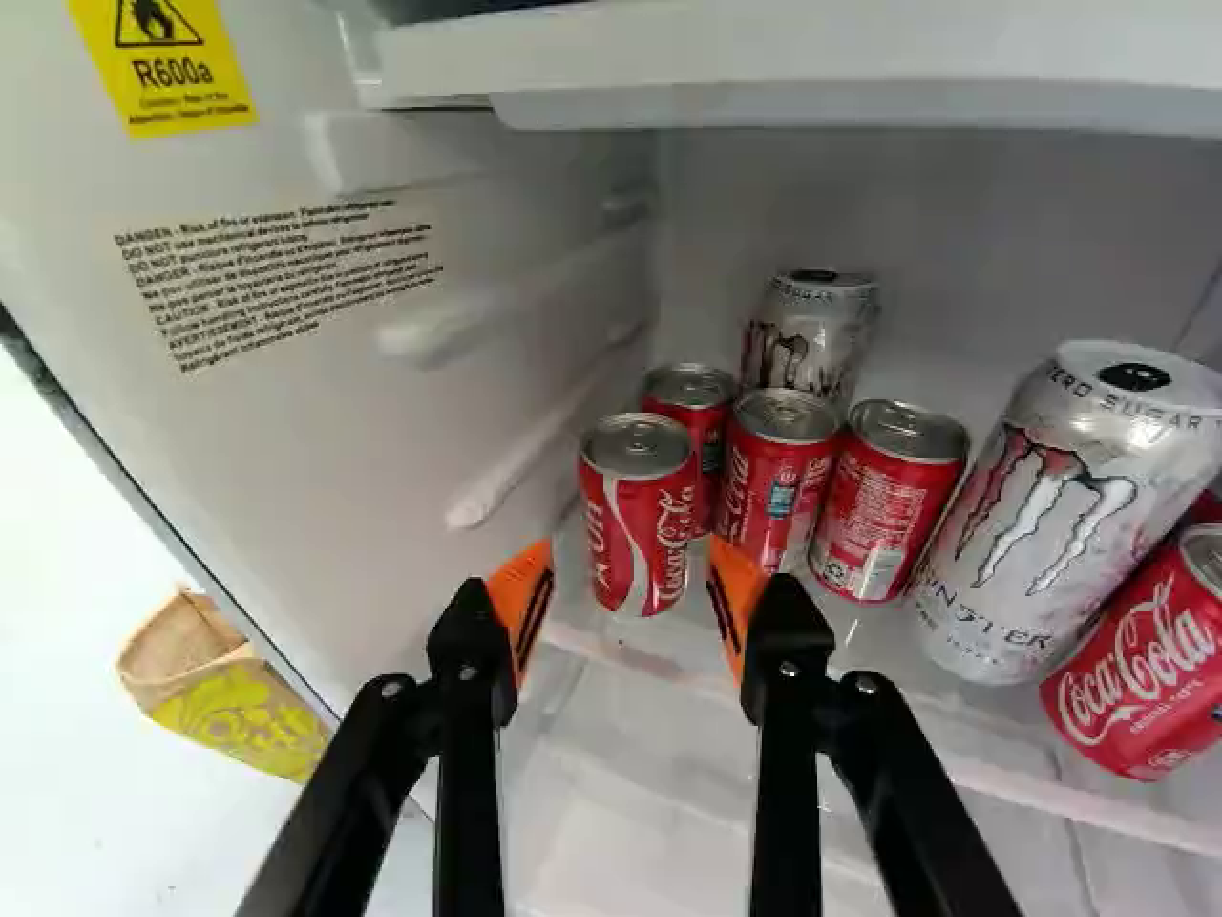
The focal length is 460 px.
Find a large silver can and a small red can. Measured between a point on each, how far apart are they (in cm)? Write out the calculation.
Large silver can: pixel (1064, 516), depth ~ 16.1 cm
Small red can: pixel (644, 516), depth ~ 20.8 cm
Difference across the image ~ 14.9 cm
Depth difference = 20.8 - 16.1 = 4.7 cm
Total distance = sqrt(difference across the image**2 + depth difference**2) = sqrt(14.9**2 + 4.7**2) = 15.6 cm
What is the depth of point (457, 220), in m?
0.171
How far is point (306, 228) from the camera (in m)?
0.123
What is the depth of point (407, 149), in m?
0.143
